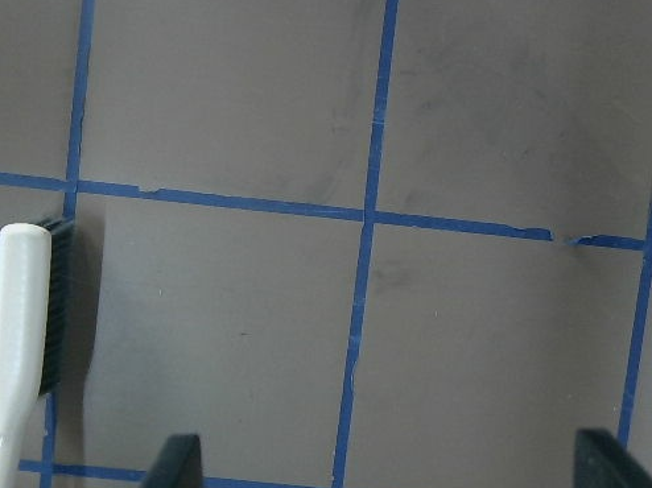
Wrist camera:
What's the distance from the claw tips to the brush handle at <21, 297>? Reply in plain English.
Straight-line range from the fingertips to the brush handle at <21, 297>: 37.9 cm.

